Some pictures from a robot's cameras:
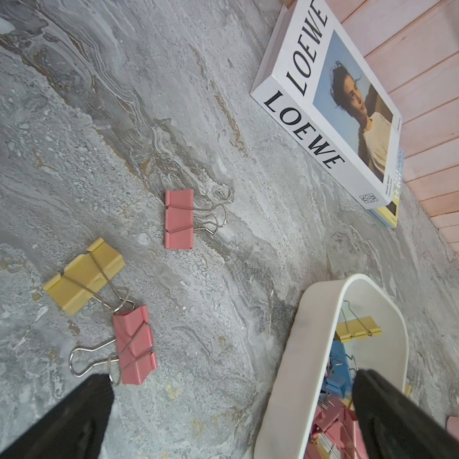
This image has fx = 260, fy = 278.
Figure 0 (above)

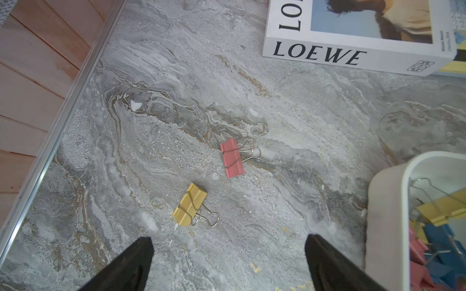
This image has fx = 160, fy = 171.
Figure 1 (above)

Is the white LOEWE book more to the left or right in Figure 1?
right
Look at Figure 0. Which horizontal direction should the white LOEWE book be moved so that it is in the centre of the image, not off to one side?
left
